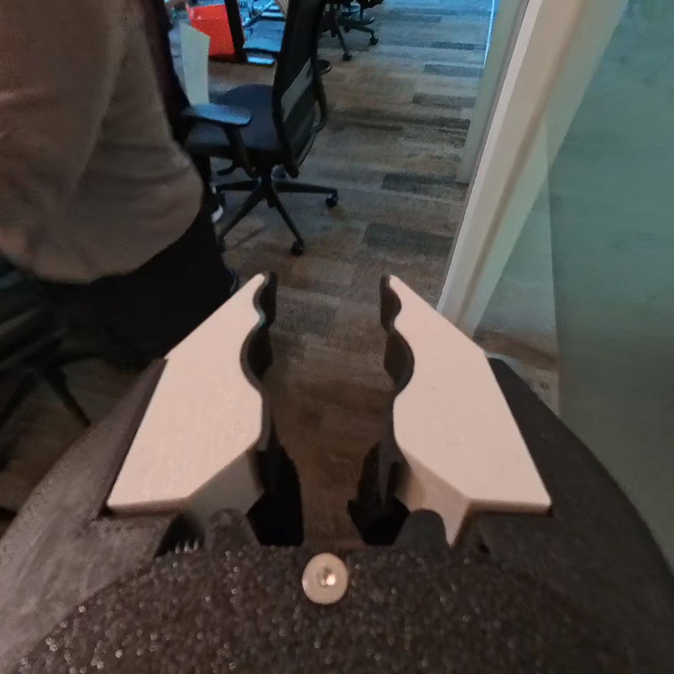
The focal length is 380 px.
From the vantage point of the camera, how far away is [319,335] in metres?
1.551

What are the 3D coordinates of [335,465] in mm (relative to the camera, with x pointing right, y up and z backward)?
(-7, -423, -1271)

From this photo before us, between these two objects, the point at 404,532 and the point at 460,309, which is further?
the point at 460,309

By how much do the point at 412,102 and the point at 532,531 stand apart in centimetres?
308.4

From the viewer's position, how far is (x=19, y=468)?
1295 millimetres

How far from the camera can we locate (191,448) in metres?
0.072

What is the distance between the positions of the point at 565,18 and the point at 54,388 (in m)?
1.633

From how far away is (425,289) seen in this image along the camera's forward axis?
65.52 inches

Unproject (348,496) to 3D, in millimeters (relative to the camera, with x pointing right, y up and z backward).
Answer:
(35, -503, -1220)

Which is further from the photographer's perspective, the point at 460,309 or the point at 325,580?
the point at 460,309

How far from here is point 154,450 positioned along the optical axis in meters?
0.072

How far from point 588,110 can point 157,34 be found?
0.691 metres

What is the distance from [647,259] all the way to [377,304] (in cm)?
133.7

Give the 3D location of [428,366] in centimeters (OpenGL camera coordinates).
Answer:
(2.2, -0.7, -9.2)

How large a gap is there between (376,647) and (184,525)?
0.116ft

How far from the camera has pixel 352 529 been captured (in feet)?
3.837

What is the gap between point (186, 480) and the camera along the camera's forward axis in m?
0.067

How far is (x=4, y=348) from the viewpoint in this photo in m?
0.975

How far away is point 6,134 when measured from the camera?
272 mm

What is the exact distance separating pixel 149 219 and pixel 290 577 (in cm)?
49.6
